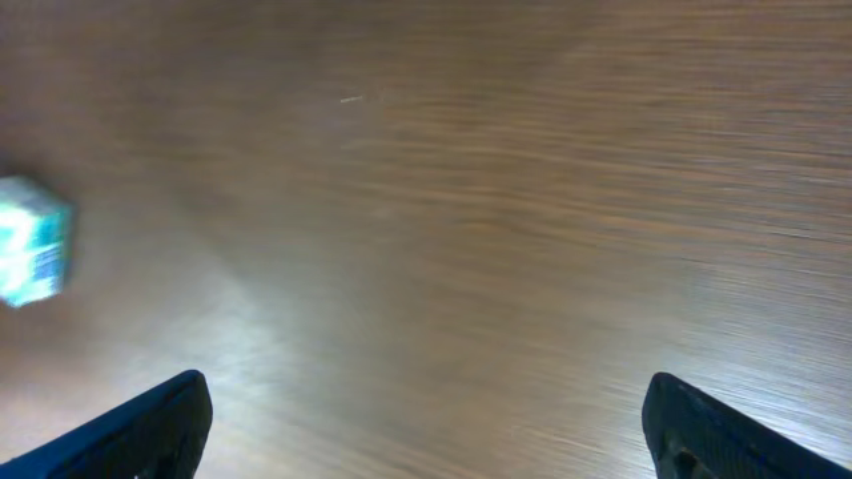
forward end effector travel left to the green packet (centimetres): 19.1
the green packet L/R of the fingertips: left
